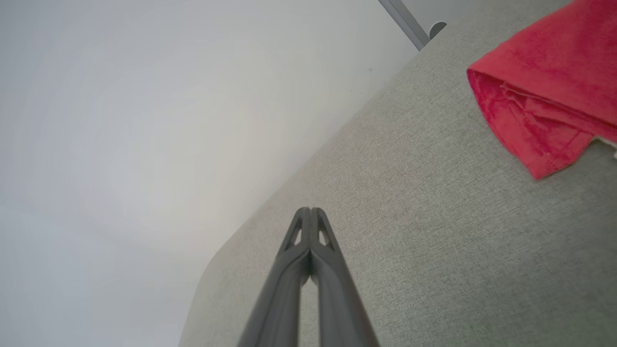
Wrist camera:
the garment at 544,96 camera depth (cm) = 14.3
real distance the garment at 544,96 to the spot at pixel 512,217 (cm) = 7.7
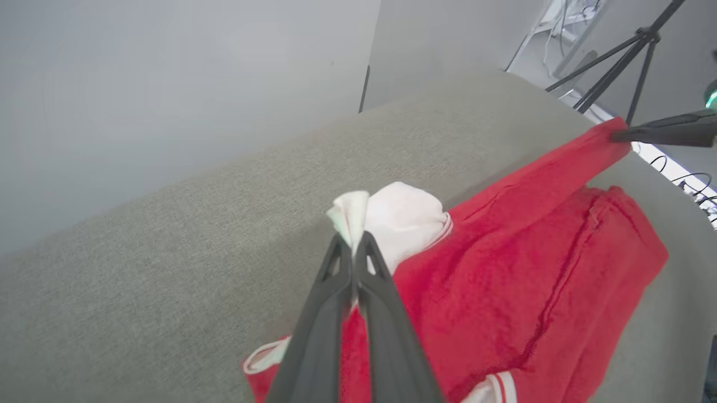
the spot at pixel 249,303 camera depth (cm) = 21.1
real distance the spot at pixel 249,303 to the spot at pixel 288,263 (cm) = 4.3
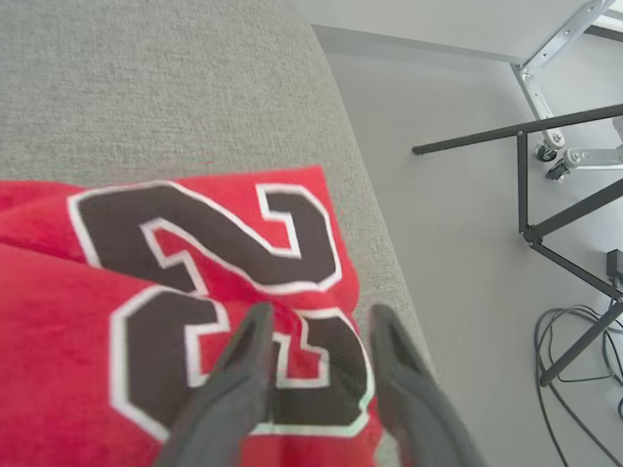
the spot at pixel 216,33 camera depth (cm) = 26.9
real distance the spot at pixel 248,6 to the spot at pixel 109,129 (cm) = 16.1
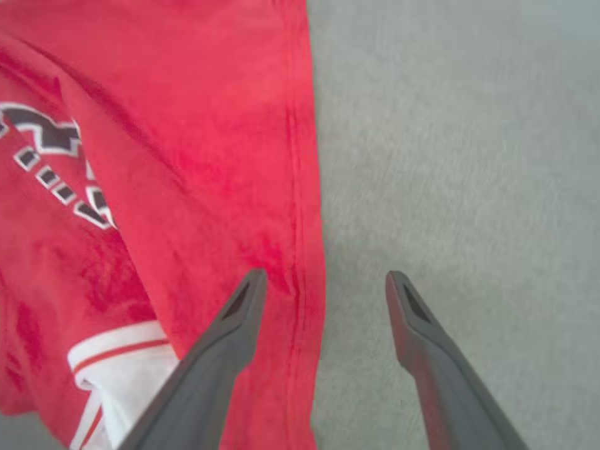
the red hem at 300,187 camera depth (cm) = 18.9
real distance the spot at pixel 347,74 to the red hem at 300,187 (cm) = 9.1
